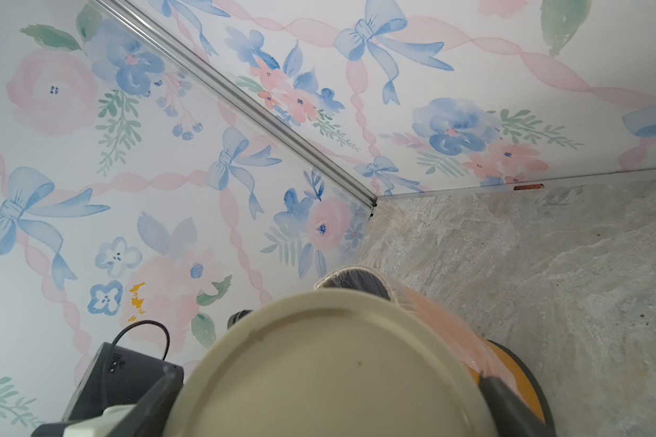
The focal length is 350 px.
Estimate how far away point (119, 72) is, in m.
0.718
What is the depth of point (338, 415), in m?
0.088
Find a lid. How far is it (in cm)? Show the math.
Location: (330, 409)
Opposite edges: (176, 400), (483, 400)
Size in pixels = 483 − 176 = 307 px
Real size ≈ 7.6 cm
Distance = focal length × real size ÷ size in pixels = 350 × 7.6 ÷ 307 = 8.7 cm
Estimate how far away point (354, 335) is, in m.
0.096
